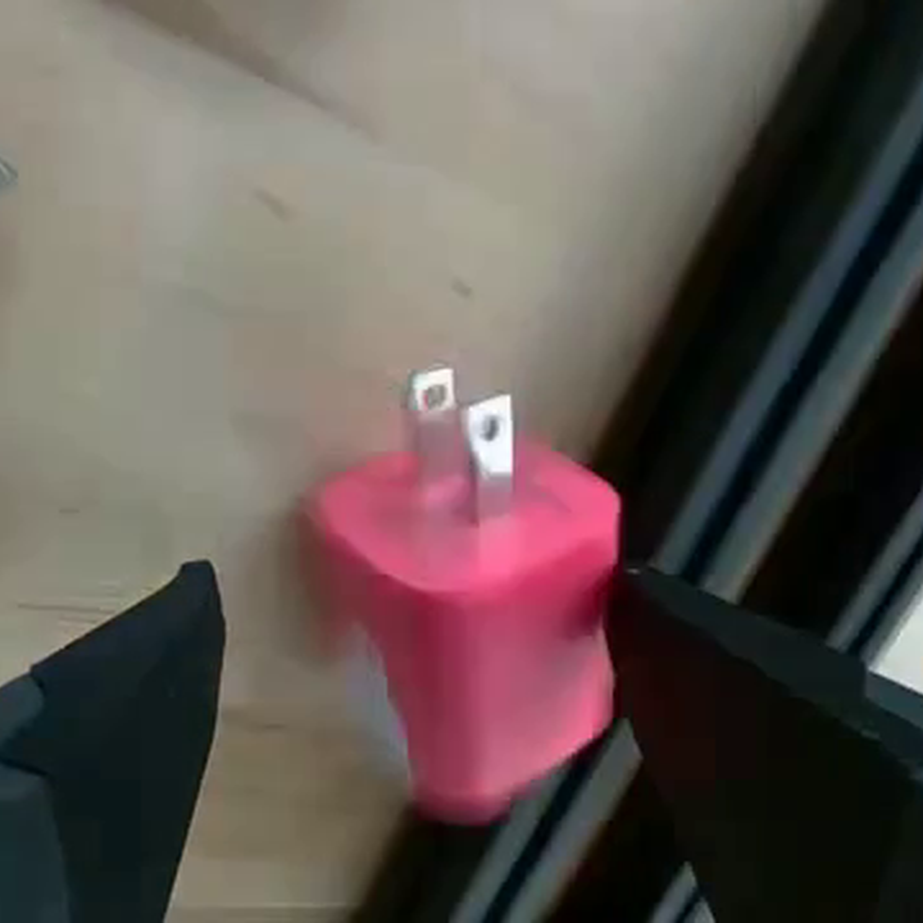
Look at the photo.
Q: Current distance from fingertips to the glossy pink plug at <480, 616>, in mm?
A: roughly 12mm
